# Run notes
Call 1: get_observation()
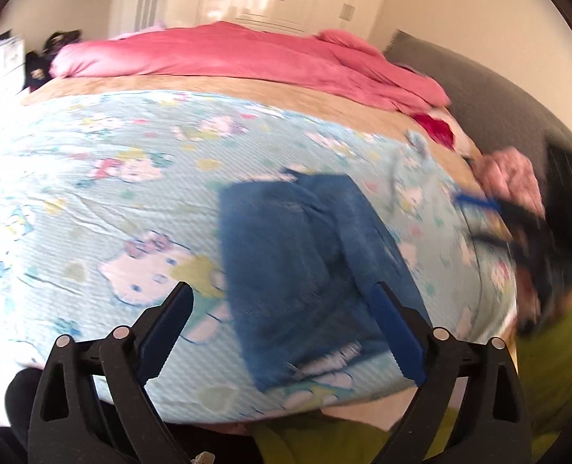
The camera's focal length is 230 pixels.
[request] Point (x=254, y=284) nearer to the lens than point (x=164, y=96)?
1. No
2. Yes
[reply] 2.
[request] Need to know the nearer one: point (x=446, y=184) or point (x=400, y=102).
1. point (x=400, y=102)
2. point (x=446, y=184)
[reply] 2.
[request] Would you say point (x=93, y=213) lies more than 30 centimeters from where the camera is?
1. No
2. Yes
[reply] 1.
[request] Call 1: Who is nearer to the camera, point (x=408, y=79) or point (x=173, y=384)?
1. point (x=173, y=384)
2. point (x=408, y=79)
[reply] 1.
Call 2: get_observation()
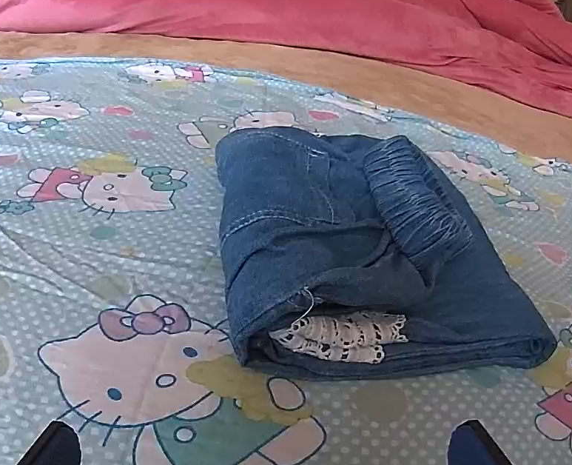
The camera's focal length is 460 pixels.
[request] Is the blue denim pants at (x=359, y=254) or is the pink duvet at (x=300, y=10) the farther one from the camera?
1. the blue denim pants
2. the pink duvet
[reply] 2.
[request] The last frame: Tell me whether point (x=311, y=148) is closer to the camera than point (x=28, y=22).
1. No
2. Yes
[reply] 2.
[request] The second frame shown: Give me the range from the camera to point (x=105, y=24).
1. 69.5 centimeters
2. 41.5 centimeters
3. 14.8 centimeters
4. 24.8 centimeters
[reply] 1.
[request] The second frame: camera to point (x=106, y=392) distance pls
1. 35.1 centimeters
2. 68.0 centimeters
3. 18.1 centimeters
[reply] 3.
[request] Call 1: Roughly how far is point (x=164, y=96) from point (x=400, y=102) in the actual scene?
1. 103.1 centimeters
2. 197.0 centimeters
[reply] 1.
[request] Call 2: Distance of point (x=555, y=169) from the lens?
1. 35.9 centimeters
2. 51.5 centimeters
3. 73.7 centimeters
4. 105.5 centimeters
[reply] 2.
